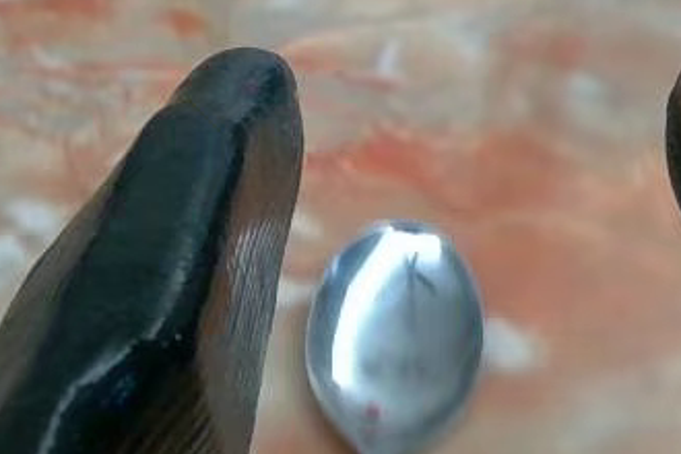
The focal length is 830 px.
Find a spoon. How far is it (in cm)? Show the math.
Position in the image: (395, 327)
Edge pixels: (306, 362), (446, 429)
Span in pixels = √((446 - 306)² + (429 - 362)²) = 155 px
Physical span ≈ 3.2 cm
Distance = focal length × physical span / span in pixels = 830 × 3.2 / 155 = 17.1 cm
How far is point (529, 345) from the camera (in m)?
0.19
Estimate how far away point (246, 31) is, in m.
0.33
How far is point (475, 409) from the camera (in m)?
0.17
